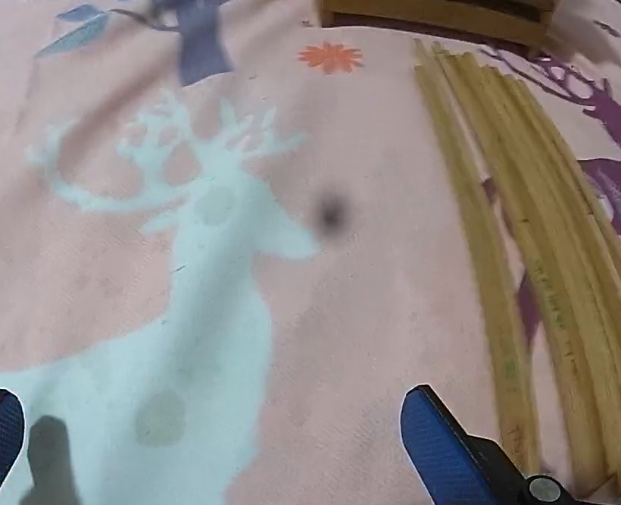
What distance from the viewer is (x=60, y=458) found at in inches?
3.94

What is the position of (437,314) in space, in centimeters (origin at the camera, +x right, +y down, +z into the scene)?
(4.0, 1.9, 14.2)

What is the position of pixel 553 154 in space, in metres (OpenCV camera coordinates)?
(0.113, -0.044, 0.191)

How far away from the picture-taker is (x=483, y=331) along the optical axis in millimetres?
140

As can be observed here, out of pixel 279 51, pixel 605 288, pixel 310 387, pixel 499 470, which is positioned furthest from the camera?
pixel 279 51

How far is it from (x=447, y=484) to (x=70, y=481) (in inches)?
3.61

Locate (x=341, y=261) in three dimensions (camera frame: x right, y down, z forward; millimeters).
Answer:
(10, 3, 146)

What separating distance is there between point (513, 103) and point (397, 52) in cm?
6.3

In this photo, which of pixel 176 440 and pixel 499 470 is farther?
pixel 176 440

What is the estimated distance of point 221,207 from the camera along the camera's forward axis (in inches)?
5.95

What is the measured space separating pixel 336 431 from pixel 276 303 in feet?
0.134

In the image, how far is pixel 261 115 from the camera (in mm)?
178

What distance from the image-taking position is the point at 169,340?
0.407 ft

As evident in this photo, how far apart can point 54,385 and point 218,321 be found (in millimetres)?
50

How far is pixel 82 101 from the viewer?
17.0cm

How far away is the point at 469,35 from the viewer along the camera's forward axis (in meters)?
0.245

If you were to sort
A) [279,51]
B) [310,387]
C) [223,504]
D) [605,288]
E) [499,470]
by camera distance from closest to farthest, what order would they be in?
[499,470] < [223,504] < [310,387] < [605,288] < [279,51]

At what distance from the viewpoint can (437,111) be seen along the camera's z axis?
0.638ft

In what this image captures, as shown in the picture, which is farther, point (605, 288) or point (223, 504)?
point (605, 288)

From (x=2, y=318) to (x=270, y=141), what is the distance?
0.370 feet

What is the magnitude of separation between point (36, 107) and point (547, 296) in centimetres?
21.3

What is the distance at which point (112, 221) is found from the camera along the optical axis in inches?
5.58

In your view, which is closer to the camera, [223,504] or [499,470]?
[499,470]
